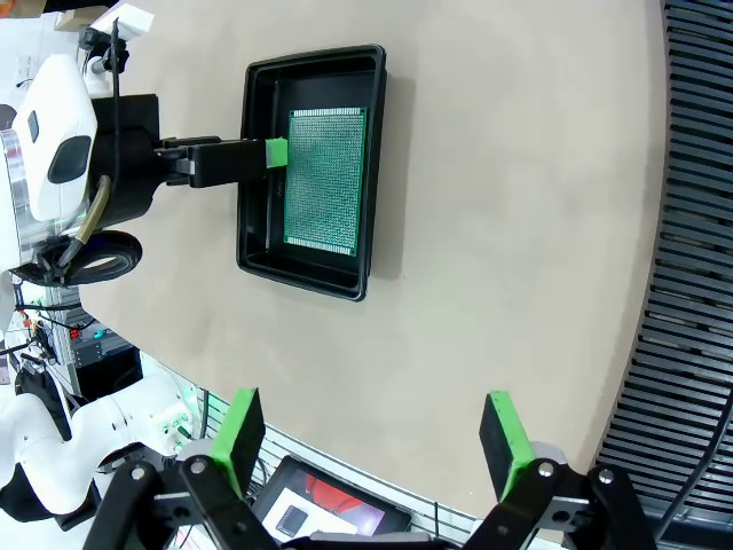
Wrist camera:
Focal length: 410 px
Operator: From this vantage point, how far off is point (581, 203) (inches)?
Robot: 9.2 in.
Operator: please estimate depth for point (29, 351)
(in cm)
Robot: 161.9 cm.
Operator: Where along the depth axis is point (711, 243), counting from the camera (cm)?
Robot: 17.4 cm.
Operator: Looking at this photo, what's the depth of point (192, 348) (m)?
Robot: 0.500 m.
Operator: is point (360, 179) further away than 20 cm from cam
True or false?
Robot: True.
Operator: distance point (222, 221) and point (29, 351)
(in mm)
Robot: 2068 mm.
